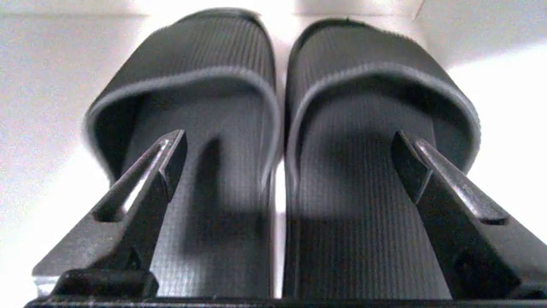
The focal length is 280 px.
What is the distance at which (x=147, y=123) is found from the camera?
0.163 metres

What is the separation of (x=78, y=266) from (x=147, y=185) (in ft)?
0.097

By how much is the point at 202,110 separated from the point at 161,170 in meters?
0.075

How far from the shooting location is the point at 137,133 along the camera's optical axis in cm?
16.2

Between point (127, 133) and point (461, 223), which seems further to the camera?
point (127, 133)

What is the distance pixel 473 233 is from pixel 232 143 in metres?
0.115

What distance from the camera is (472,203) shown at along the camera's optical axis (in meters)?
0.079

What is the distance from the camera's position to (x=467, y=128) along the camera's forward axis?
0.132m

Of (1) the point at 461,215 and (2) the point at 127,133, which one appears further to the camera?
(2) the point at 127,133

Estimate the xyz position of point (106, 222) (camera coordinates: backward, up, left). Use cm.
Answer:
(-7.8, -1.9, 4.6)

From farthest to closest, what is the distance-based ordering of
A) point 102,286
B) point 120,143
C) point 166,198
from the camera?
1. point 120,143
2. point 166,198
3. point 102,286

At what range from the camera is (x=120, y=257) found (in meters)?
0.070

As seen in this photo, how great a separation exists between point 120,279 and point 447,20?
245 mm

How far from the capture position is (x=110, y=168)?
146 mm

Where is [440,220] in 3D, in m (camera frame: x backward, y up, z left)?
(-0.088, -0.022, -0.054)

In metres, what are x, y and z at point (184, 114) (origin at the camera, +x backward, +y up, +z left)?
(-0.164, 0.023, 0.051)

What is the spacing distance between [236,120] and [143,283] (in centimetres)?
11.1

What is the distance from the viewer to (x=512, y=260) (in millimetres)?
64

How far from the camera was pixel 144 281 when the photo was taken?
0.063 metres

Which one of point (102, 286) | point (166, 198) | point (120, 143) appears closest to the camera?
point (102, 286)

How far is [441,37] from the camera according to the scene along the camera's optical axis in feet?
0.671

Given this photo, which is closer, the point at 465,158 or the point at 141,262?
the point at 141,262

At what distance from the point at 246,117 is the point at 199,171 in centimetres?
4.1
